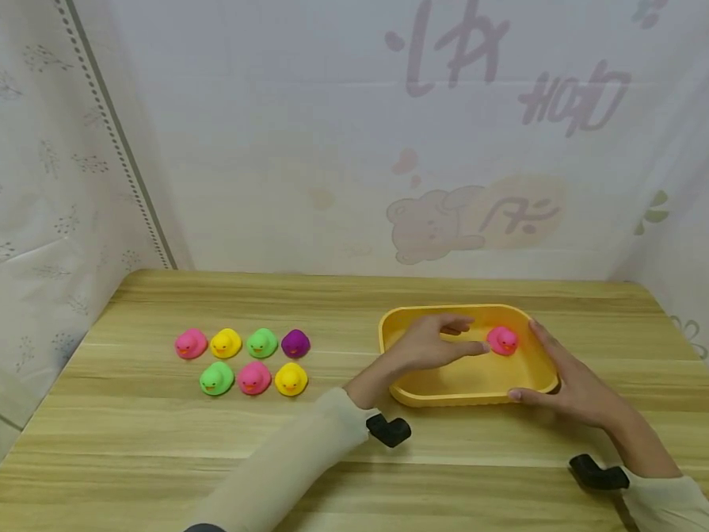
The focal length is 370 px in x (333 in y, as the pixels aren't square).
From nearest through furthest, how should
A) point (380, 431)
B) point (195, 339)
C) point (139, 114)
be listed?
point (380, 431), point (139, 114), point (195, 339)

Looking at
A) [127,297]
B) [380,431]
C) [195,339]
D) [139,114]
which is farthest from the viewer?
[127,297]

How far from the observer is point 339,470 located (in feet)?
1.54

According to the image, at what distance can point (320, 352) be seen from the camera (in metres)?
0.60

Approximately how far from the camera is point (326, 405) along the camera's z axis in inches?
15.94

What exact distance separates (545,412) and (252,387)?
1.368 ft

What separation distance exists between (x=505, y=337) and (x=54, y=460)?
64.4 cm

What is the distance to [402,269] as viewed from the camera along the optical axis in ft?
2.28

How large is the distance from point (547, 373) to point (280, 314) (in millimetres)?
434

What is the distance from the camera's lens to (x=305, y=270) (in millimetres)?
694

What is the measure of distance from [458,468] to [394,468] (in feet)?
0.27

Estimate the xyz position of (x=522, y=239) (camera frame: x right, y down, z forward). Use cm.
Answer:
(29.9, -5.2, 66.5)

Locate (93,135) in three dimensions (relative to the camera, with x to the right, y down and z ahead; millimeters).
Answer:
(-357, -198, 500)

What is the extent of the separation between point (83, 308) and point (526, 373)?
700mm

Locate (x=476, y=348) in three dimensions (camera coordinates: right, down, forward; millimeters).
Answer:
(158, 119, 482)

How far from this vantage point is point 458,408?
0.53 meters

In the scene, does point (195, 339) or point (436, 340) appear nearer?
point (436, 340)

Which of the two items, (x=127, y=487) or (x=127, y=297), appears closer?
(x=127, y=487)

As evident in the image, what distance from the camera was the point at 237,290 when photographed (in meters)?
0.68

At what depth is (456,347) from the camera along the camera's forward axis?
47.6 cm

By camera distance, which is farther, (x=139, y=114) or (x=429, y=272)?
(x=429, y=272)

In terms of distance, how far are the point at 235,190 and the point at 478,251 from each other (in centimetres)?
43.5

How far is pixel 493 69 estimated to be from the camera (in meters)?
0.46
